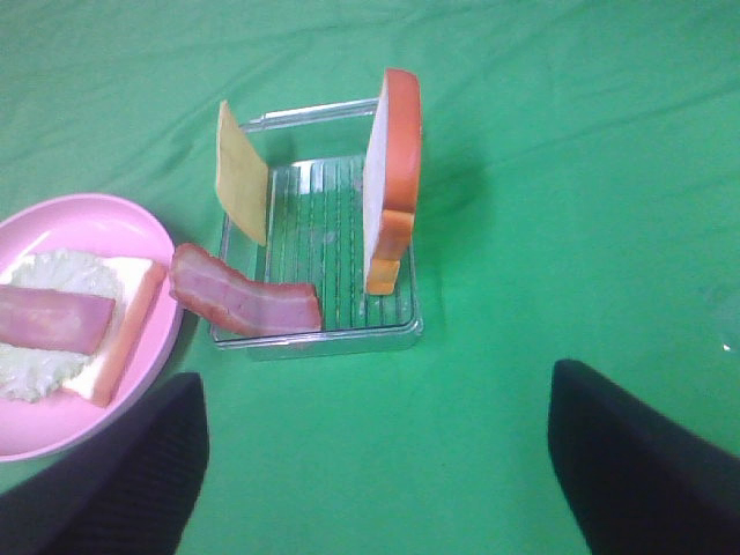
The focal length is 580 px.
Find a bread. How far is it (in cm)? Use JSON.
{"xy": [391, 170], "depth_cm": 31.4}
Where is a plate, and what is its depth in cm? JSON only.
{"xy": [101, 224], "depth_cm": 47.5}
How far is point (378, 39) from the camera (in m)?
0.542
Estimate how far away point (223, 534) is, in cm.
35.0
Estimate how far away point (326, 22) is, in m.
0.567
